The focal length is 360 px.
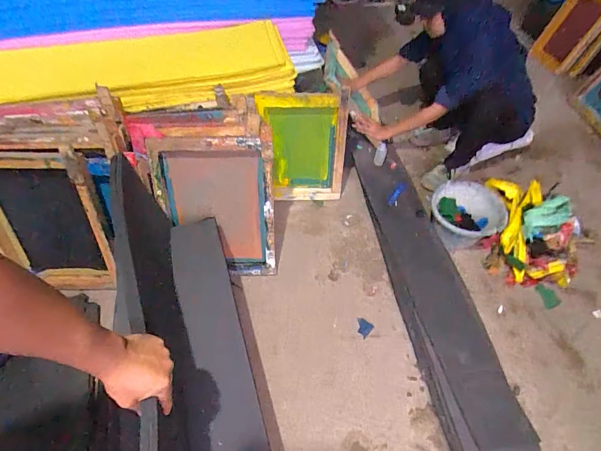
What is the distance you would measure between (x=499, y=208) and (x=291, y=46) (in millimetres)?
959

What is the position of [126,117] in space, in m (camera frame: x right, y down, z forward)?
(-0.496, -0.307, 1.018)

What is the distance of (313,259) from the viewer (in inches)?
47.52

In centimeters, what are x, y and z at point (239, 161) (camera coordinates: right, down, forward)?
(-17.1, -18.1, 100.7)

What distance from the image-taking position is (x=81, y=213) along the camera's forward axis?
98.7cm

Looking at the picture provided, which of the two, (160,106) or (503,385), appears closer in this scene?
(503,385)

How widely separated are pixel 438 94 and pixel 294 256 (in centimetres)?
78.7

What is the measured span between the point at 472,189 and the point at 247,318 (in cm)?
88.6

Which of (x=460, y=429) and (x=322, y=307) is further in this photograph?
(x=322, y=307)

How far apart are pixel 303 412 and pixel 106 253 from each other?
719mm

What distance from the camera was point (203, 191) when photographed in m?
1.048

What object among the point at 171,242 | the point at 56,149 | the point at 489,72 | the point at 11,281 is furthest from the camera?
the point at 489,72

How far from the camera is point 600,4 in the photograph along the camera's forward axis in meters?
1.634

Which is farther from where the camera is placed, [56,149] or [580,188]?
[580,188]

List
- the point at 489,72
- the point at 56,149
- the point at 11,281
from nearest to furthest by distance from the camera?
the point at 11,281
the point at 56,149
the point at 489,72

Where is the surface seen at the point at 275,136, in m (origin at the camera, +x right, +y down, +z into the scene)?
(-0.084, -0.305, 1.219)

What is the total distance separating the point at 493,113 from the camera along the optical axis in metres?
1.327

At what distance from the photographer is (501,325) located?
1.090 m

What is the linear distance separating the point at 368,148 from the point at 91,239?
3.304ft

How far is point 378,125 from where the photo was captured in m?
1.414

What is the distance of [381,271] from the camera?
3.960 ft

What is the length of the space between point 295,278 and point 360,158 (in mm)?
546

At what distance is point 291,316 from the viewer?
1118 mm
